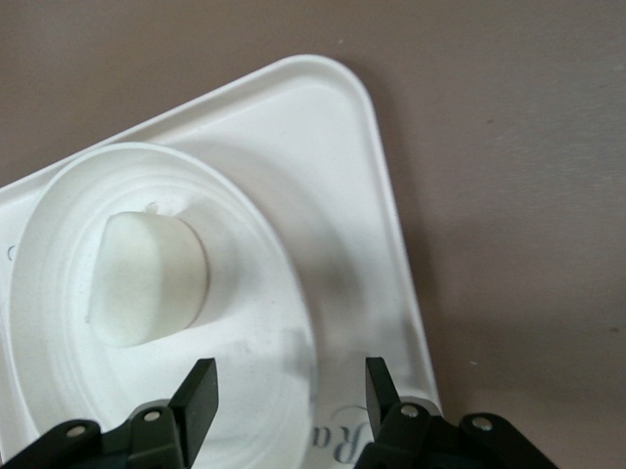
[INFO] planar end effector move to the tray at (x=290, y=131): Left by 0cm, up by 11cm.
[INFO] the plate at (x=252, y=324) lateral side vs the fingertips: Left.
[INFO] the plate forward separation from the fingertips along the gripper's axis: 3cm.
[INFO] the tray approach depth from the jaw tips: 2cm.
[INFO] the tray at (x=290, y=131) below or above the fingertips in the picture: Above.
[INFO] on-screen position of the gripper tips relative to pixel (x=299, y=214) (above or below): Below.
